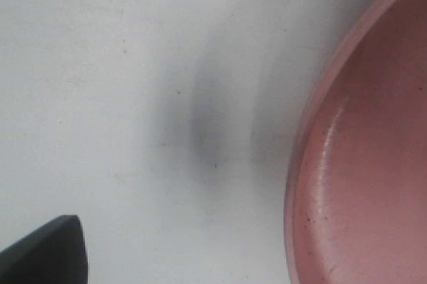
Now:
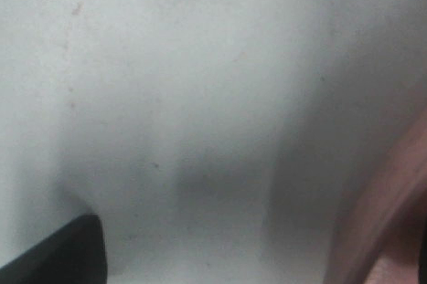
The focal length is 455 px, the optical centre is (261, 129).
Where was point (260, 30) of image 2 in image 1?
out of view
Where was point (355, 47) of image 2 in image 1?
[305, 9]
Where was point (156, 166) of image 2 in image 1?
[178, 93]
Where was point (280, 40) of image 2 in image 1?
[256, 5]
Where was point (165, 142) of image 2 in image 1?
[184, 75]
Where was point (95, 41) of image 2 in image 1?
[140, 8]
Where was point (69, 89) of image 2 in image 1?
[123, 40]
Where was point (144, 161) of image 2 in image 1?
[170, 89]
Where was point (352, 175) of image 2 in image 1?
[310, 99]
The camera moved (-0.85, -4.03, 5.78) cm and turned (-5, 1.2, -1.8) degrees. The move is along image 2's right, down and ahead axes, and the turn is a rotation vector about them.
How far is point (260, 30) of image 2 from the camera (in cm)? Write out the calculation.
Same point in image 1: out of view, so can't triangulate
Depth ≈ 10.9 cm
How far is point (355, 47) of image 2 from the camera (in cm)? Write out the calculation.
Same point in image 1: (305, 9)
Lens distortion: small
With the camera's turn undone = (305, 9) rotated by (5, -1.2, 1.8) degrees = (301, -33)
Parallax in y = -33 − 47 = -80 px
Pixels from centre = -33 − 129 = -162 px
Depth = (focal length × move down − pixels from centre × move ahead) / parallax = (455 × (-4.03) − (-162) × 5.78) / (-80) = (-1833.65 − (-936.36)) / (-80) = -897.29 / (-80) = 11.2 cm
